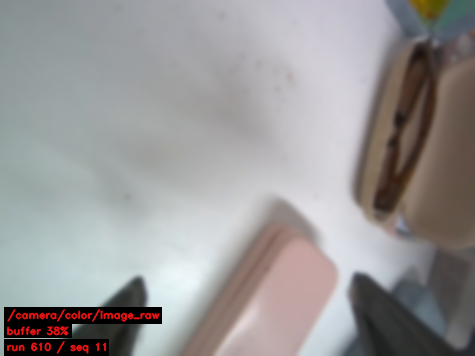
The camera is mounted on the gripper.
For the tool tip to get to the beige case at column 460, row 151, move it 17.6 centimeters right, 2.0 centimeters up and 10.1 centimeters forward.
